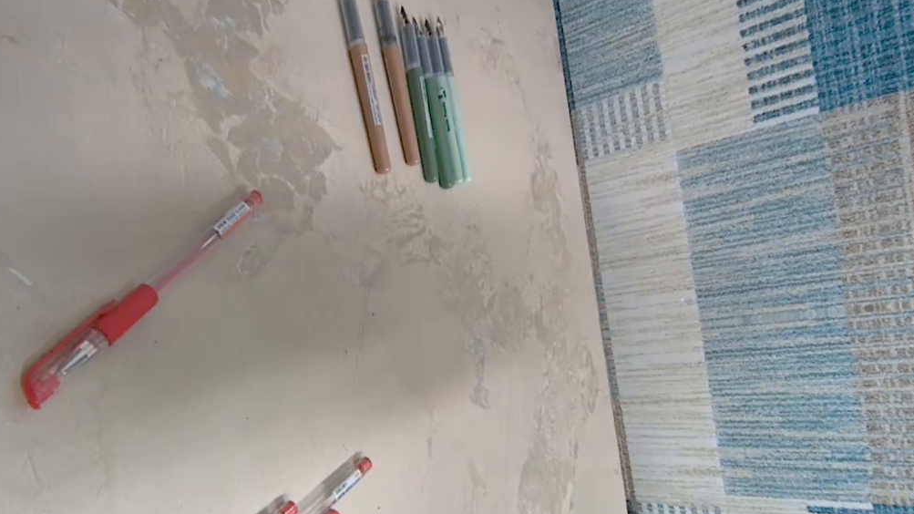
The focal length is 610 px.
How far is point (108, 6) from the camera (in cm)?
28.0
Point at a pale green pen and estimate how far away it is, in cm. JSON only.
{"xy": [409, 34], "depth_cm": 46.6}
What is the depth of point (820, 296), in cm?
67.0
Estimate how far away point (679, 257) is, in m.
0.751
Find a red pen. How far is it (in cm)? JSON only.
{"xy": [87, 342], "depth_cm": 24.9}
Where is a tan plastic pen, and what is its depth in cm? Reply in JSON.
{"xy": [348, 0], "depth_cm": 41.1}
